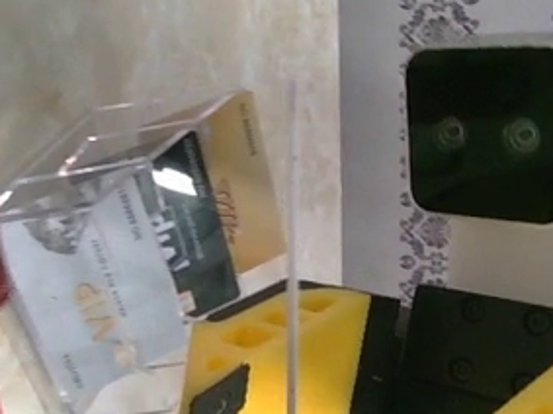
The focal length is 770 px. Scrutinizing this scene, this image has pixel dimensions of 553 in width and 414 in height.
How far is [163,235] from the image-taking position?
0.318 meters

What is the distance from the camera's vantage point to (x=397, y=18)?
2.329 feet

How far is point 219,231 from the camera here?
0.334m

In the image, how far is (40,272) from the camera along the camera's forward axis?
11.26 inches

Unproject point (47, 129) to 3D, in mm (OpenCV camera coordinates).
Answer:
(-92, -31, 314)

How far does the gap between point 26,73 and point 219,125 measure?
0.261ft

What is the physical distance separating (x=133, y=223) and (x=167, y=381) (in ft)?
0.455

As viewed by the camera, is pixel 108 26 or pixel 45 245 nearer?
pixel 45 245

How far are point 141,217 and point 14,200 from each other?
0.047 meters

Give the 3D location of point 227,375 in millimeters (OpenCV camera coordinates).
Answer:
(-9, 32, 142)

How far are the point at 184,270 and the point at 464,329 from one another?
0.169 meters

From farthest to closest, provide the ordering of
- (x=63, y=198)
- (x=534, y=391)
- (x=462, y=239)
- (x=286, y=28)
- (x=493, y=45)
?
(x=286, y=28)
(x=63, y=198)
(x=462, y=239)
(x=493, y=45)
(x=534, y=391)

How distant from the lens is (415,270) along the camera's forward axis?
71.7 cm

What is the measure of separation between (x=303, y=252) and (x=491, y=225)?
39.9 cm

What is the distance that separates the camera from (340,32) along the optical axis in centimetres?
73.1

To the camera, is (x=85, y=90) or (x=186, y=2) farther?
(x=186, y=2)

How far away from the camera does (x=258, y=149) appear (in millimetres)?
353

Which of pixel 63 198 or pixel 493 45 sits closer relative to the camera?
pixel 493 45

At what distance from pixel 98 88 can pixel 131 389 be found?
5.65 inches

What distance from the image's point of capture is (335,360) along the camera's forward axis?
171mm

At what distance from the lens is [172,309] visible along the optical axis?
1.037ft

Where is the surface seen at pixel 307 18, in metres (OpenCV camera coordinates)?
(0.024, -0.141, 0.593)

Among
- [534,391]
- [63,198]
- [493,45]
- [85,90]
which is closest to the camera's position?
[534,391]
